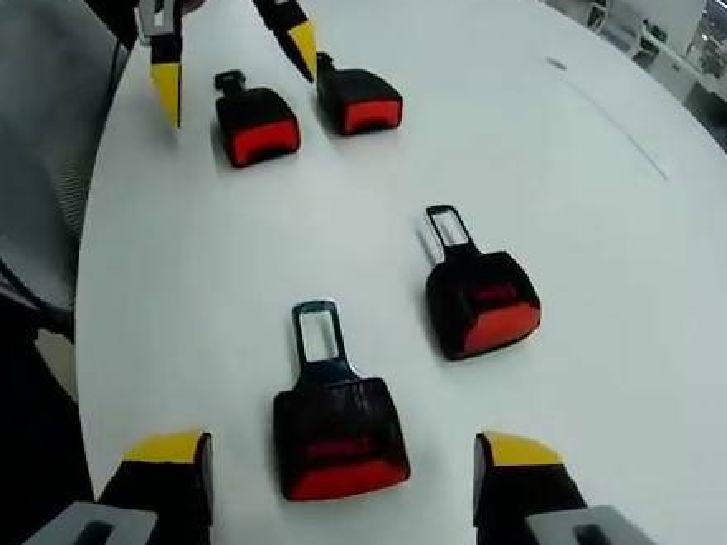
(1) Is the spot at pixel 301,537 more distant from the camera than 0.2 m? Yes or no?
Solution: No
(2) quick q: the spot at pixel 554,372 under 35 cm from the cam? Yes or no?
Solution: Yes
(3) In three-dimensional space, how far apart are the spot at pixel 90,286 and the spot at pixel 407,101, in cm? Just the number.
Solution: 30.7
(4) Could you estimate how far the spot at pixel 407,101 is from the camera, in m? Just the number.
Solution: 0.310
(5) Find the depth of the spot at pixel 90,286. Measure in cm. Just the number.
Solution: 16.6
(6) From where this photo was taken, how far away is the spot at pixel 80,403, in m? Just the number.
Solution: 0.128
